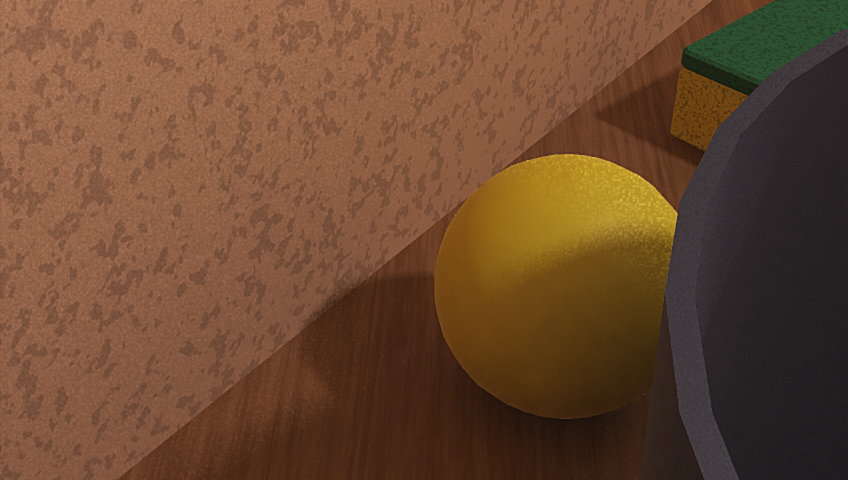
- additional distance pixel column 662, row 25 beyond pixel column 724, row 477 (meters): 0.312
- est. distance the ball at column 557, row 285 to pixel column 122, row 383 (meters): 0.089
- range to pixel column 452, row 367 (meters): 0.287
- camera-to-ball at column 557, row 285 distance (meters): 0.238
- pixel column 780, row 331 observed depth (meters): 0.199
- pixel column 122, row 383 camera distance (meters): 0.247
